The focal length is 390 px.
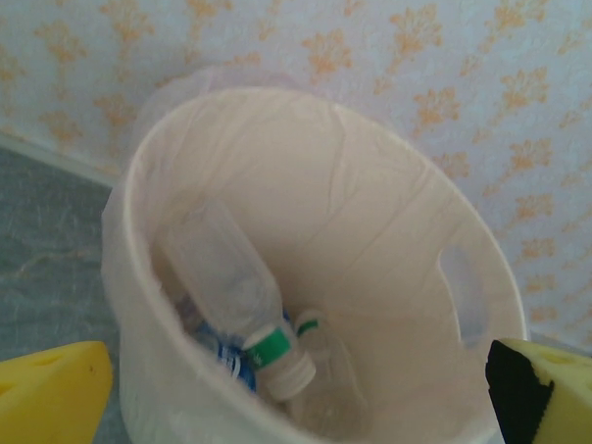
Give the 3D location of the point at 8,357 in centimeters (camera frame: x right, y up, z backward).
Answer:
(-28.1, -13.2, -37.1)

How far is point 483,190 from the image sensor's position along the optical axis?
20.87 inches

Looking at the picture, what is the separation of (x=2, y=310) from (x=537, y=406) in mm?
478

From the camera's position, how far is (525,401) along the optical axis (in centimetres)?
8.0

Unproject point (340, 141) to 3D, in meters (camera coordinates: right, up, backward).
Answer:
(0.040, 0.072, -0.343)

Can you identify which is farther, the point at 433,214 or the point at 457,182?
the point at 457,182

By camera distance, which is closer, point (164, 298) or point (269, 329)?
point (164, 298)

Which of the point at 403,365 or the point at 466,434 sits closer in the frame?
the point at 466,434

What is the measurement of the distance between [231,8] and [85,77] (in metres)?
0.213

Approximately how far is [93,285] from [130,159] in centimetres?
31.1

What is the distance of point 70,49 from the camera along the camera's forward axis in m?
0.446

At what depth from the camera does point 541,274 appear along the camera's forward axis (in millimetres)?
639

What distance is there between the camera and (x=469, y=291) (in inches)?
11.73

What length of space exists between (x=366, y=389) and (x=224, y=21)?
1.307 ft

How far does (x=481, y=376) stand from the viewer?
9.86 inches

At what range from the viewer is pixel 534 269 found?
631 millimetres

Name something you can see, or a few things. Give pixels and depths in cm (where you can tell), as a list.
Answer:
- clear bottle (222,285)
- bin (395,226): 36.2 cm

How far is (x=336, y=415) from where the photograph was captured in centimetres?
34.3
